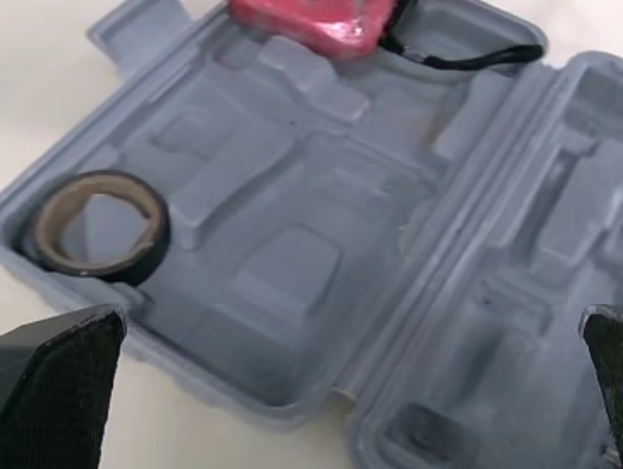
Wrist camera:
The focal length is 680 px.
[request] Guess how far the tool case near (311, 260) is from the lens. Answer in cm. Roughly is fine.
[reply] Around 21 centimeters.
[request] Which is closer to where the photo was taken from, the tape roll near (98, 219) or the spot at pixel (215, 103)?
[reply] The tape roll near (98, 219).
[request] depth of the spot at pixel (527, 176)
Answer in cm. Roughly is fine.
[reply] Around 23 centimeters.
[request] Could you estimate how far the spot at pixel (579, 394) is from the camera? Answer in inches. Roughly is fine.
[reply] Around 8 inches.
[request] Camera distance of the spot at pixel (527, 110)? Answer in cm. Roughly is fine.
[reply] Around 25 centimeters.
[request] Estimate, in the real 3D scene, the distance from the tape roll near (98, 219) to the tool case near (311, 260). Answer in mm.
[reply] Around 69 millimeters.
